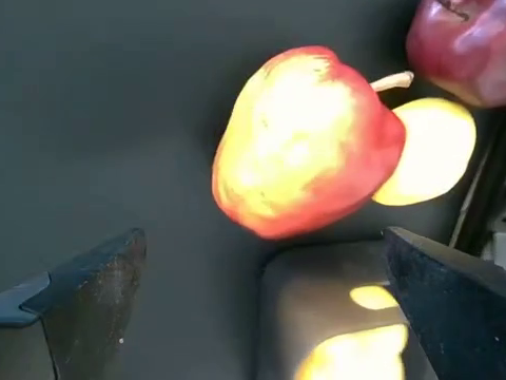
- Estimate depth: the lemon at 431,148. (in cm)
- 18.7 cm
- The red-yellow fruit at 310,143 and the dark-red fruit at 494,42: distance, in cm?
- 11.4 cm
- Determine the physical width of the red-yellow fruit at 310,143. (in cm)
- 7.3 cm
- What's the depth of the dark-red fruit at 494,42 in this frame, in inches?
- 6.6 in
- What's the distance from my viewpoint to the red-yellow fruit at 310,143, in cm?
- 13.9 cm
